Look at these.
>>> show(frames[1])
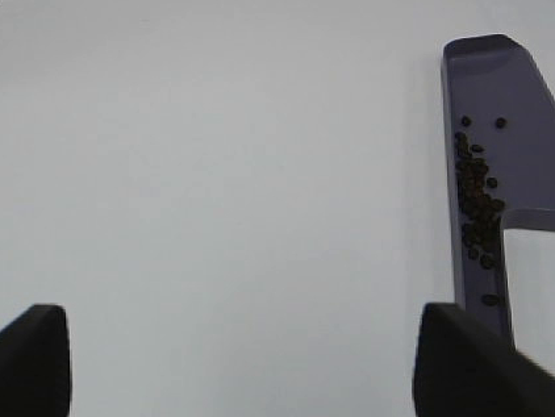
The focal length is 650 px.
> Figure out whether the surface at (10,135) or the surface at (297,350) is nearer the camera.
The surface at (297,350).
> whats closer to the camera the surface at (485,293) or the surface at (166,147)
The surface at (485,293).
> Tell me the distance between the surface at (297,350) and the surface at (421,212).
Around 14.2 cm.
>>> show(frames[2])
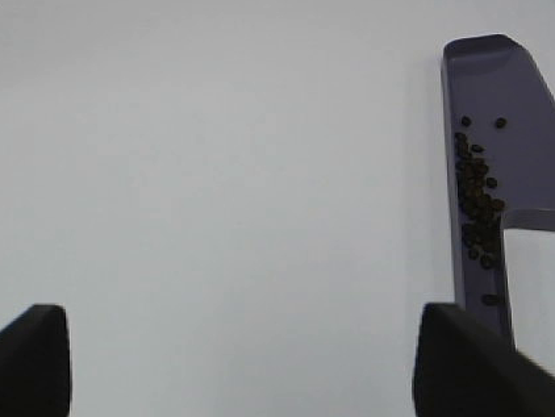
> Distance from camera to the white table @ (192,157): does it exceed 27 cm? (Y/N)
Y.
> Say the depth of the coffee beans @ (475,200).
Around 47.8 cm.
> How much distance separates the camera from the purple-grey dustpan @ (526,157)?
Around 51.0 cm.
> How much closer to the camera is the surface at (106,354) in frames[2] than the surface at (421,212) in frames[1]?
7.3 cm.
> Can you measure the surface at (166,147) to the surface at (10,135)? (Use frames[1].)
Around 13.1 cm.
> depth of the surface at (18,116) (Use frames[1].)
Around 53.4 cm.
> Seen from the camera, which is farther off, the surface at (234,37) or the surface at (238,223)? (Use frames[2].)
The surface at (234,37).
